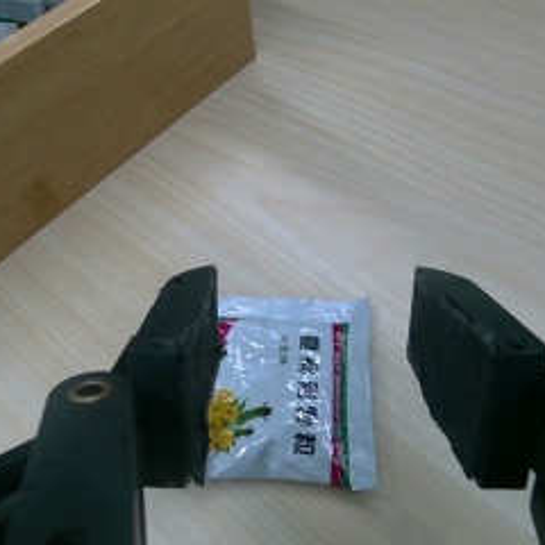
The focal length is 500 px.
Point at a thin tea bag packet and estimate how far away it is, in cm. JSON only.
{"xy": [291, 409], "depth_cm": 16.5}
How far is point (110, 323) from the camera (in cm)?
20.2
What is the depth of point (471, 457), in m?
0.07
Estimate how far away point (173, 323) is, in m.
0.08
